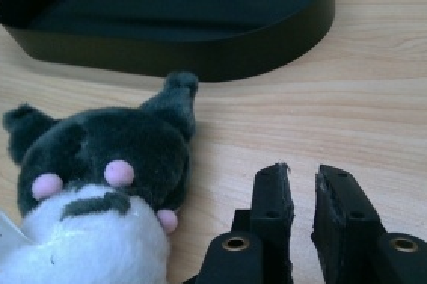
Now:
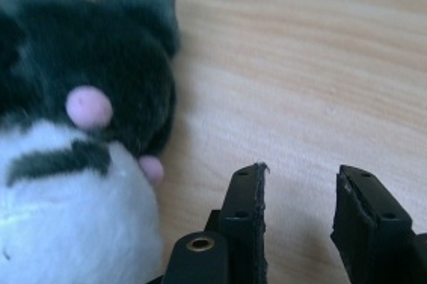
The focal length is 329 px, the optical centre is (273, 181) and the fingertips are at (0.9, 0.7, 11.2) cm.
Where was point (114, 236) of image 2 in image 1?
[123, 253]
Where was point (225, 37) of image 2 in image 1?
[235, 122]
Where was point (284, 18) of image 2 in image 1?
[281, 102]
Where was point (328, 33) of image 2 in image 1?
[317, 107]
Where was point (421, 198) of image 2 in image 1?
[406, 229]
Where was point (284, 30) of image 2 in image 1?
[281, 110]
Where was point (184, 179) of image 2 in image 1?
[198, 230]
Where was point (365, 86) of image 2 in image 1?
[349, 142]
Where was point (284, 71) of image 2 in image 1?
[281, 140]
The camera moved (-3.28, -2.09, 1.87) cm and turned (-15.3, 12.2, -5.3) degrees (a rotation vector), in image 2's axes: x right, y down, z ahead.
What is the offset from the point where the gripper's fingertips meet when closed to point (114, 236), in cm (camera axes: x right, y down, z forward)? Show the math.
Same point in image 1: (123, 253)
Lens distortion: small
Without the rotation = (123, 253) rotated by (15.3, -12.2, 5.3) degrees = (29, 148)
Shift in y = 148 − 236 = -88 px
Pixels from centre = 148 − 181 = -33 px
Depth = (focal length × move down − pixels from centre × move ahead) ÷ shift = (329 × (-2.09) − (-33) × 1.87) ÷ (-88) = (-687.61 − (-61.71)) ÷ (-88) = -625.9 ÷ (-88) = 7.1 cm
Right of the camera = (x − centre x) × depth ÷ focal length = (114 − 273) × 7.1 ÷ 329 = -3.4 cm
Down from the camera = (y − centre y) × depth ÷ focal length = (236 − 181) × 7.1 ÷ 329 = 1.2 cm
Offset = (right, down, depth) − fingertips = (-3.4, 1.2, 7.1) − (0.9, 0.7, 11.2) = (-4.3, 0.5, -4.1) cm
Is that point where the fingertips would close? maybe
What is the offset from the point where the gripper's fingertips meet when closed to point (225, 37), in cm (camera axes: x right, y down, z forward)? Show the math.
Same point in image 1: (235, 122)
Lens distortion: small
Without the rotation = (235, 122) rotated by (15.3, -12.2, 5.3) degrees = (165, 11)
Shift in x = 165 − 225 = -60 px
Pixels from centre = 165 − 273 = -108 px
Depth = (focal length × move right − pixels from centre × move ahead) ÷ shift = (329 × (-3.28) − (-108) × 1.87) ÷ (-60) = (-1079.12 − (-201.96)) ÷ (-60) = -877.16 ÷ (-60) = 14.6 cm
Right of the camera = (x − centre x) × depth ÷ focal length = (225 − 273) × 14.6 ÷ 329 = -2.1 cm
Down from the camera = (y − centre y) × depth ÷ focal length = (37 − 181) × 14.6 ÷ 329 = -6.4 cm
Offset = (right, down, depth) − fingertips = (-2.1, -6.4, 14.6) − (0.9, 0.7, 11.2) = (-3.0, -7.1, 3.4) cm
Is that point where the fingertips would close? no
